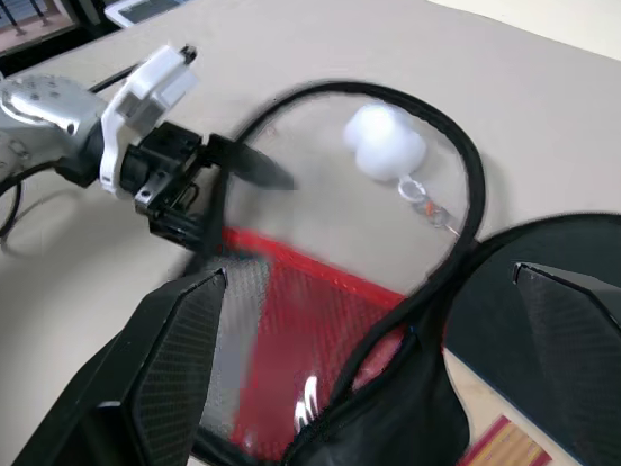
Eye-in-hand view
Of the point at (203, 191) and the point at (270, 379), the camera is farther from the point at (203, 191).
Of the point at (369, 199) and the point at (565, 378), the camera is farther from the point at (369, 199).
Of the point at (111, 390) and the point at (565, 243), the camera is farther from the point at (565, 243).
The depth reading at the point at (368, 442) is 0.213 metres.
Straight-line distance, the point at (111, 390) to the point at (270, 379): 0.193 metres.
